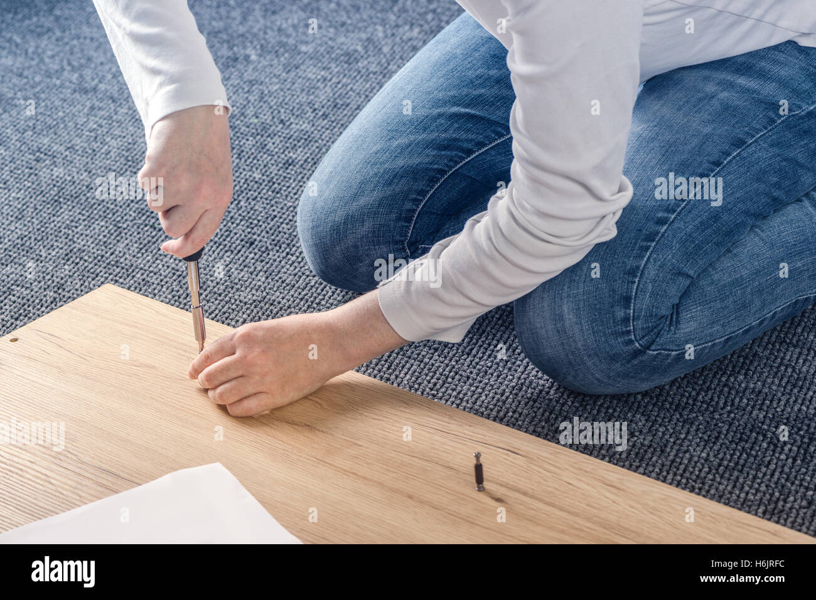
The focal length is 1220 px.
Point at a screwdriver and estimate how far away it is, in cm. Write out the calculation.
Position in the image: (196, 298)
Edge pixels: (193, 254), (200, 353)
Size in pixels = √((200 - 193)² + (353 - 254)²) = 99 px
True size ≈ 9.5 cm
Depth = focal length × true size / size in pixels = 1220 × 9.5 / 99 = 117.1 cm
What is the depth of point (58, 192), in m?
1.714
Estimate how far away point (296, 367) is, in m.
1.146
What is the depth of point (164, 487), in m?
1.026
